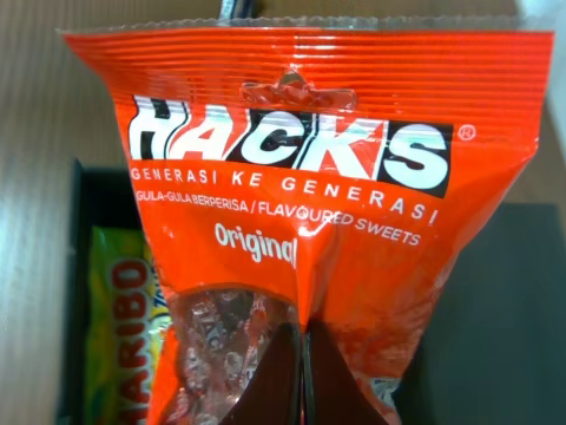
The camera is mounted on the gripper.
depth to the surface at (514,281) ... 33.8 cm.
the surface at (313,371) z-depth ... 7.0 cm.
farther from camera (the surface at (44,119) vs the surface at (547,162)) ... The surface at (547,162).
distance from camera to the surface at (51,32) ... 29.0 cm.
